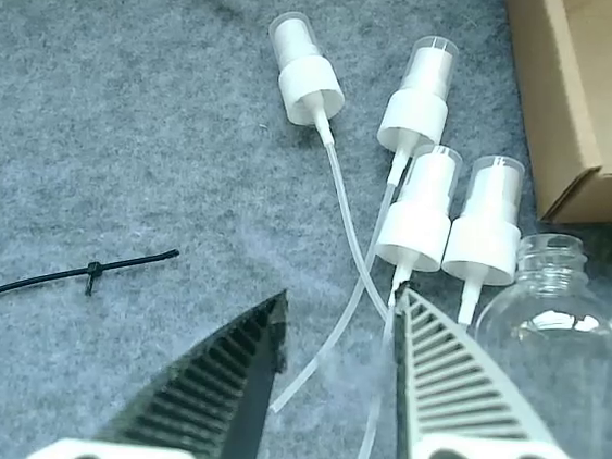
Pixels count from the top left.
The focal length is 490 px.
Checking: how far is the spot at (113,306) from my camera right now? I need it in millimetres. 186mm.
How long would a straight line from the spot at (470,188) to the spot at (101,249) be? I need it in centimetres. 14cm.
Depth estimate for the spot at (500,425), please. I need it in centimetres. 8cm.
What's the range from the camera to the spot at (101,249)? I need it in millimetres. 195mm.
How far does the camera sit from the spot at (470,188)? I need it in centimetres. 17cm.
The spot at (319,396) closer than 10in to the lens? Yes.
